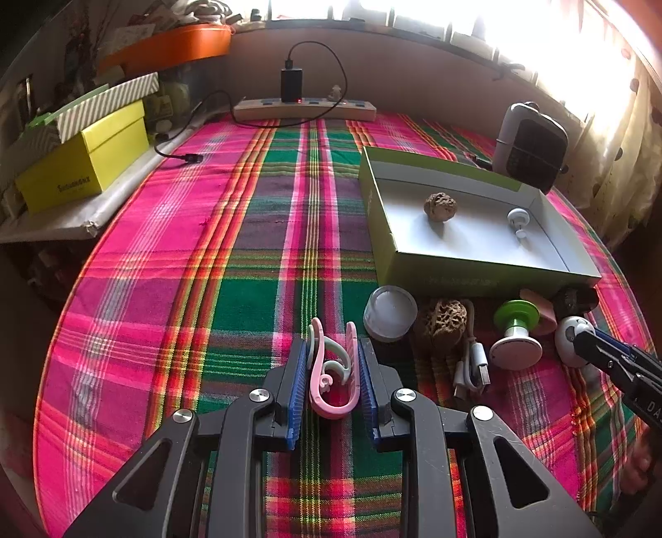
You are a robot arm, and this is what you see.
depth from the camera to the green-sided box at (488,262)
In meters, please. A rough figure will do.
About 0.13 meters
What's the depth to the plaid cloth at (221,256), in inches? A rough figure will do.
About 6 inches
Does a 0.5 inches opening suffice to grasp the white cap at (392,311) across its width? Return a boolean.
False
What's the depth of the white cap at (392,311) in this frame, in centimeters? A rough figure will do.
About 13 centimeters
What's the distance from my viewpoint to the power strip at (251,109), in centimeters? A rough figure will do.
About 35 centimeters
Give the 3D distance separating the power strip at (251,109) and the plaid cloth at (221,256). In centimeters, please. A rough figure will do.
About 34 centimeters
